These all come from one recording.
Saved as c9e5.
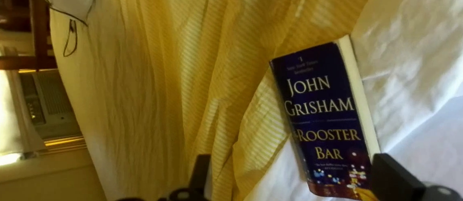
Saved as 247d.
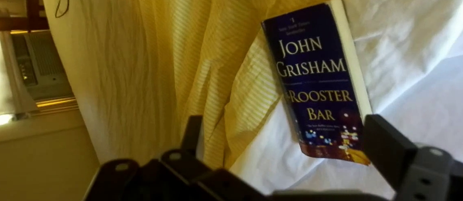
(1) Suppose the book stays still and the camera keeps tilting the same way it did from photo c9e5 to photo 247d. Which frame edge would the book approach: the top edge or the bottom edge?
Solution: The top edge
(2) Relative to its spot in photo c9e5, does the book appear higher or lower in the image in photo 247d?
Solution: Higher
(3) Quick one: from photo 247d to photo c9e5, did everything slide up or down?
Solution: Down
